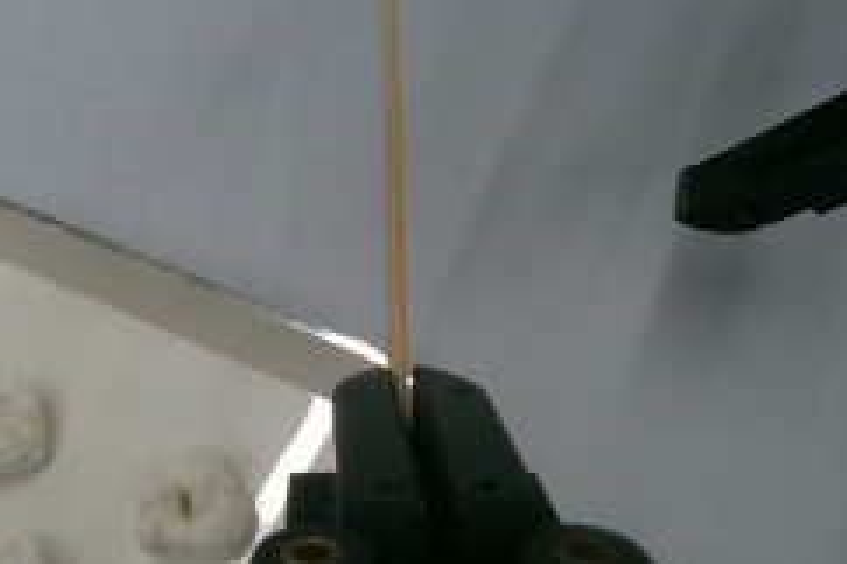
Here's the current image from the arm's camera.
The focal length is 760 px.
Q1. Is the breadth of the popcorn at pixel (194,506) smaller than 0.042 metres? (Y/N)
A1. Y

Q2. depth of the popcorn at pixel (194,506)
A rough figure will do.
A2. The camera is 0.15 metres from the popcorn at pixel (194,506).

